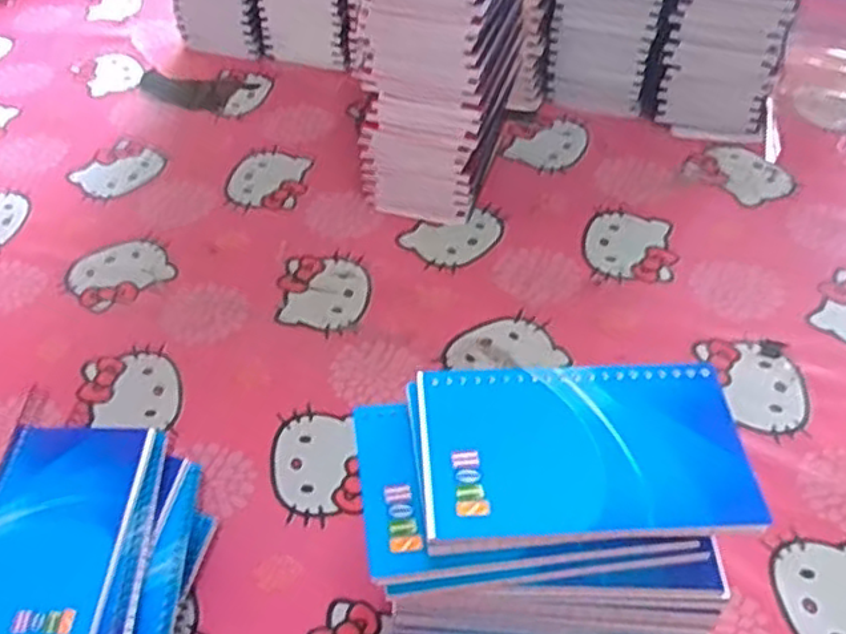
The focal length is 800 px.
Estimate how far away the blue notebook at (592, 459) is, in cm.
33.6
